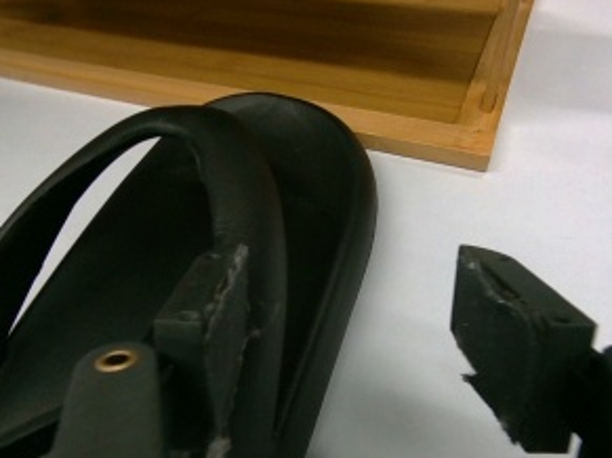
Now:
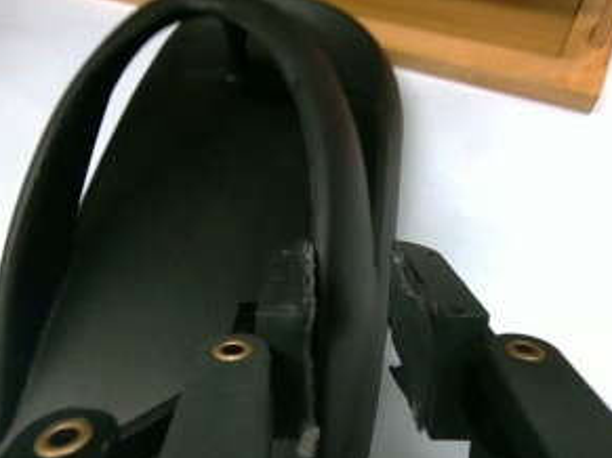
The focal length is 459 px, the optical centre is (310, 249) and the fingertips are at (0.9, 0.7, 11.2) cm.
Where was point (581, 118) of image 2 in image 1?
[478, 178]
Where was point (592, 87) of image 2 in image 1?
[484, 148]
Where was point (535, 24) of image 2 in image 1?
[435, 92]
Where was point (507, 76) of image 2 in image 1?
[411, 142]
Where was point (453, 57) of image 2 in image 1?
[362, 127]
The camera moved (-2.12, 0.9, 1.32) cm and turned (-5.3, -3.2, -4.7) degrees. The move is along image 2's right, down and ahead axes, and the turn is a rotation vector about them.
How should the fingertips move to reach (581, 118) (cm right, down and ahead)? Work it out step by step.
In image 1: (478, 178)
Lens distortion: small
Without the rotation = (478, 178) rotated by (5.3, 3.2, 4.7) degrees = (518, 147)
Parallax in x = 518 - 581 = -63 px
Pixels from centre = 518 - 310 = 208 px
Depth = (focal length · move right - pixels from centre · move ahead) / parallax = (459 · (-2.12) - 208 · 1.32) / (-63) = (-973.08 - 274.56) / (-63) = -1247.64 / (-63) = 19.8 cm
Right of the camera = (x - centre x) · depth / focal length = (581 - 310) · 19.8 / 459 = 11.7 cm
Down from the camera = (y - centre y) · depth / focal length = (118 - 249) · 19.8 / 459 = -5.7 cm
From the fingertips = (right, down, depth) - fingertips = (11.7, -5.7, 19.8) - (0.9, 0.7, 11.2) = (10.8, -6.4, 8.6) cm
If I closed now, would that point be between the fingertips? no
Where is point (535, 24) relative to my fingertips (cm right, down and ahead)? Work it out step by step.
In image 1: (435, 92)
Lens distortion: small
Without the rotation = (435, 92) rotated by (5.3, 3.2, 4.7) degrees = (483, 52)
Parallax in x = 483 - 535 = -52 px
Pixels from centre = 483 - 310 = 173 px
Depth = (focal length · move right - pixels from centre · move ahead) / parallax = (459 · (-2.12) - 173 · 1.32) / (-52) = (-973.08 - 228.36) / (-52) = -1201.44 / (-52) = 23.1 cm
Right of the camera ≈ 11.4 cm
Down from the camera ≈ -11.5 cm
From the fingertips = (right, down, depth) - fingertips = (11.4, -11.5, 23.1) - (0.9, 0.7, 11.2) = (10.5, -12.2, 11.9) cm
If I closed now, would that point be between the fingertips? no
